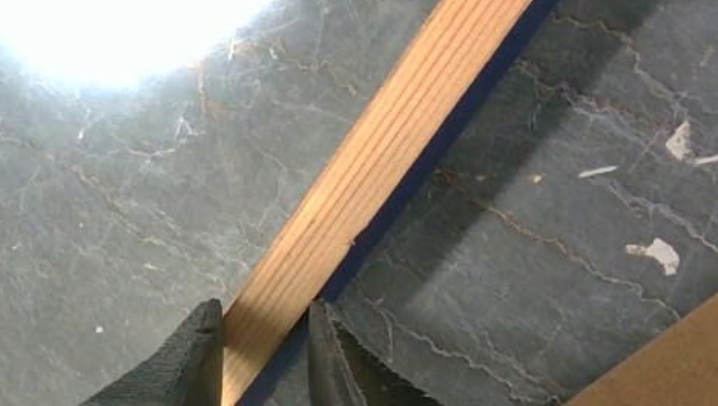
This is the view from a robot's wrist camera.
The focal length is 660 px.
Prompt: What distance is the spot at (626,60) from the camera at? Roughly is fine. Spell it out.
Response: sixteen centimetres

Prompt: From this vantage point, how far off is the spot at (356,14)? Roughly is fine. Spell it out.
Response: eighteen centimetres

Prompt: Depth of the spot at (223,273) from the viewer? Roughly is fine. Spell it out.
Response: nineteen centimetres

Prompt: What is the Euclidean distance between the spot at (223,273) and the spot at (356,14)? Roughly is fine. Spell it out.
Response: eight centimetres

